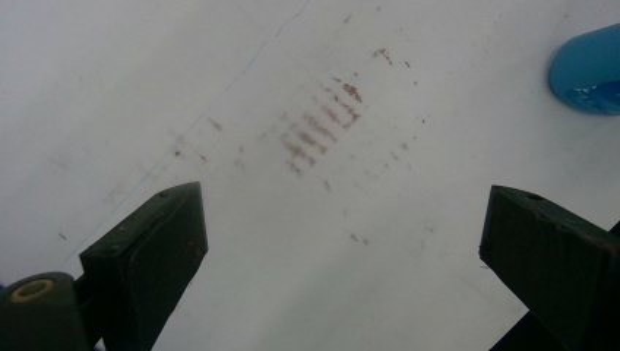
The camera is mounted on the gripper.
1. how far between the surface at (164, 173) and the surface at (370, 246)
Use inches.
About 6.5 inches.
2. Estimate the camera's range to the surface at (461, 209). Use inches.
About 10.6 inches.
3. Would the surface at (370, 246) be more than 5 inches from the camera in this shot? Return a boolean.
True
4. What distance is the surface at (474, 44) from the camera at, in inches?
About 9.8 inches.
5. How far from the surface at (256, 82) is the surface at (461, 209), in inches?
About 7.7 inches.
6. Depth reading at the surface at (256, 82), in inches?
About 8.6 inches.
